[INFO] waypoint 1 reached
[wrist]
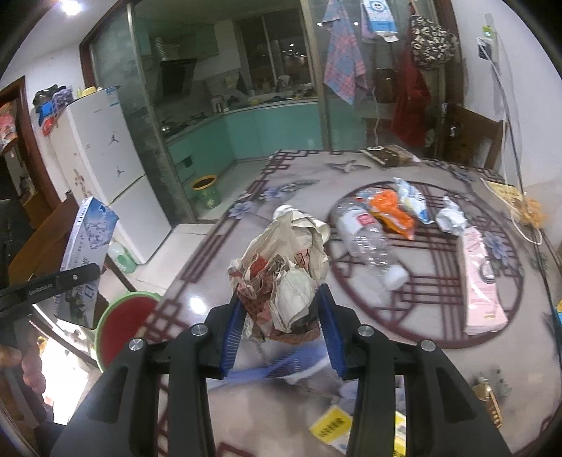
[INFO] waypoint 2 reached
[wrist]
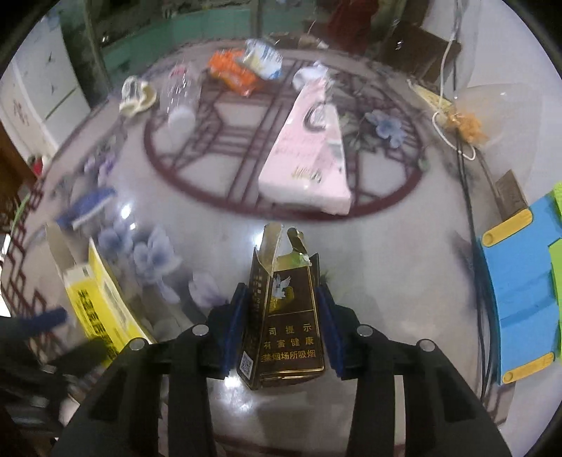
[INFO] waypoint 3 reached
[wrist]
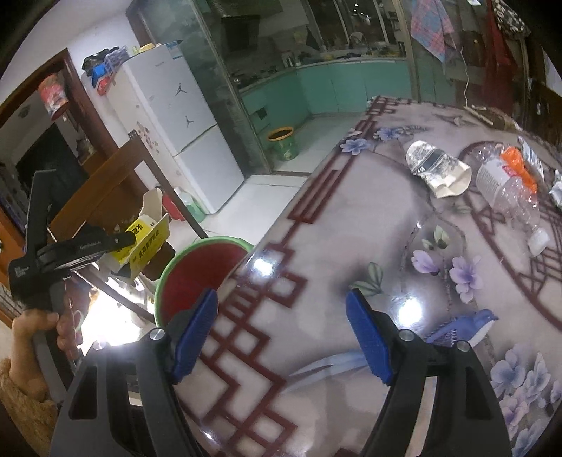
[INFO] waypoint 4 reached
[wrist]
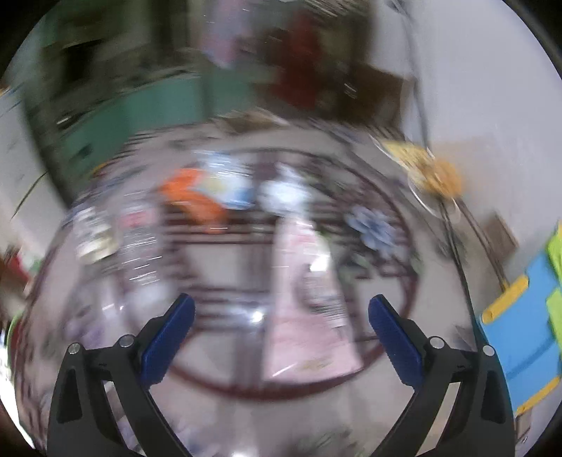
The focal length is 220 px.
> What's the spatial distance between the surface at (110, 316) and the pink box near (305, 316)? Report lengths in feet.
0.7
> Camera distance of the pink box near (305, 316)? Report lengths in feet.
0.5
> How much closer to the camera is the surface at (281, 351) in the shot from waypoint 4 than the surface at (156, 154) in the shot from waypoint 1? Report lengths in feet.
4.3
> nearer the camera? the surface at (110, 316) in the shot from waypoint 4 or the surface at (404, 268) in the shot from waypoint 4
surface at (110, 316) in the shot from waypoint 4
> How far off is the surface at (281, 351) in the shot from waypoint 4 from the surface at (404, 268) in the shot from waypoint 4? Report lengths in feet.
0.6
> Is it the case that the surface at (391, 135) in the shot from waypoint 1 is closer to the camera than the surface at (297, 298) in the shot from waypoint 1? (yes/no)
No.
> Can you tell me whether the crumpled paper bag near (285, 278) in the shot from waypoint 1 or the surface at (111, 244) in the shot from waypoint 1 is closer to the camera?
crumpled paper bag near (285, 278) in the shot from waypoint 1
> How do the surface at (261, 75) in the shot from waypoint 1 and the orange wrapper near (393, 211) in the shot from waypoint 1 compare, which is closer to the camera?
orange wrapper near (393, 211) in the shot from waypoint 1
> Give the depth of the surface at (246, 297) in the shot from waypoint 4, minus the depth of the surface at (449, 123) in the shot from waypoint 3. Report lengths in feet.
-0.4
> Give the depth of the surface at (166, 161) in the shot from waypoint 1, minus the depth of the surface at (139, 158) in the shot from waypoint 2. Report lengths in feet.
4.3
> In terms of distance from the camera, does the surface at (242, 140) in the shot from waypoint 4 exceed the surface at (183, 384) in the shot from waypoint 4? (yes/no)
Yes.
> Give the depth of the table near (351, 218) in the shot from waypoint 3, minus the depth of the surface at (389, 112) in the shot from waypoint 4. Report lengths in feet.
-1.0
